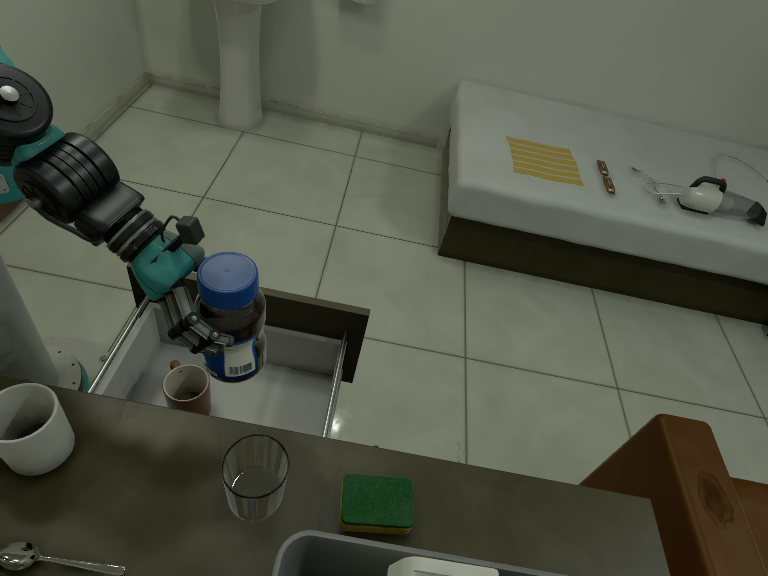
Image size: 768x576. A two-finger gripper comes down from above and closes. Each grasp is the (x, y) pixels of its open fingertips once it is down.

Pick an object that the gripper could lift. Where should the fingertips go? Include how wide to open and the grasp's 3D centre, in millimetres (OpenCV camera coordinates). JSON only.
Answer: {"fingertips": [[220, 497], [290, 491]], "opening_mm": 90, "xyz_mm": [-170, 273, 670]}

